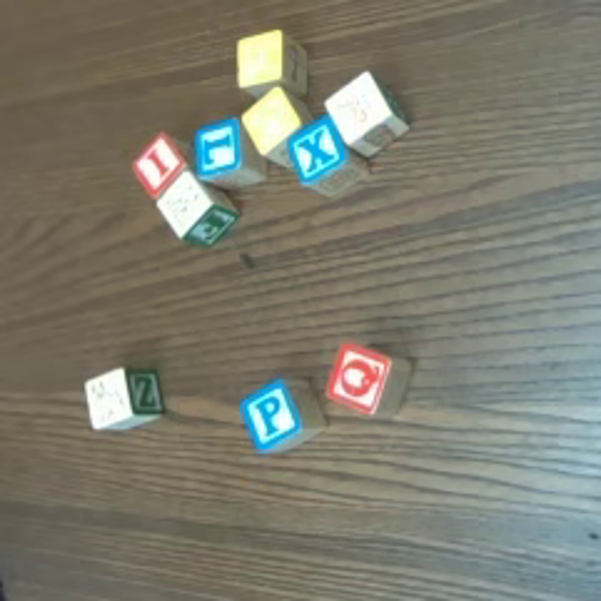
Question: Scanning the image column by column from right to left, which do you reach first, the block @ <285, 422> or the cube @ <125, 390>?
A) the cube B) the block
Answer: B) the block

Question: If you cut the photo in half but wanted to keep the cube @ <125, 390>, which half would you keep, right or left?
A) left B) right
Answer: A) left

